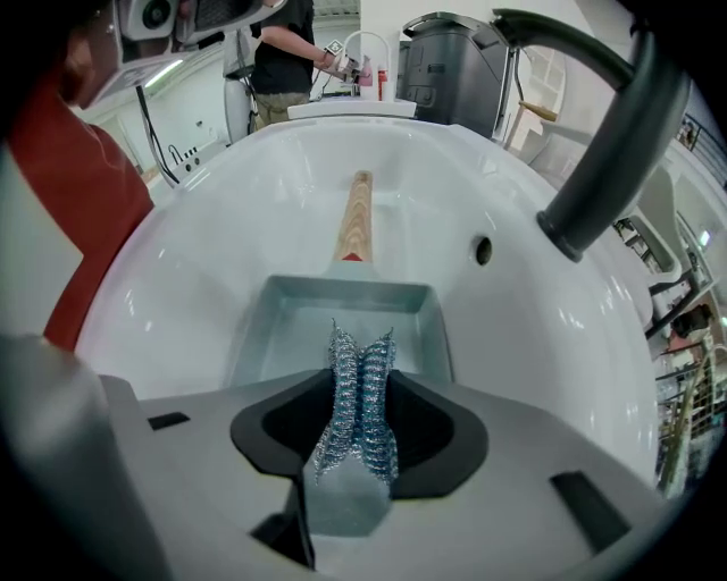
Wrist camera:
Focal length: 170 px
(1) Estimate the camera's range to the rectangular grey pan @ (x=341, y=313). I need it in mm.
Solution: Around 173 millimetres
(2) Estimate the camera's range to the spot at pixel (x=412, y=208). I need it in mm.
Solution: Around 228 millimetres
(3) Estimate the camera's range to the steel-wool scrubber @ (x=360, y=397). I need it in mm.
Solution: Around 93 millimetres
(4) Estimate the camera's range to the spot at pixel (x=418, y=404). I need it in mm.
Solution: Around 70 millimetres
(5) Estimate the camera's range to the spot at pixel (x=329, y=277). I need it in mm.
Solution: Around 157 millimetres
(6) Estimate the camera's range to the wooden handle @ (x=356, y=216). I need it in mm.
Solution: Around 178 millimetres
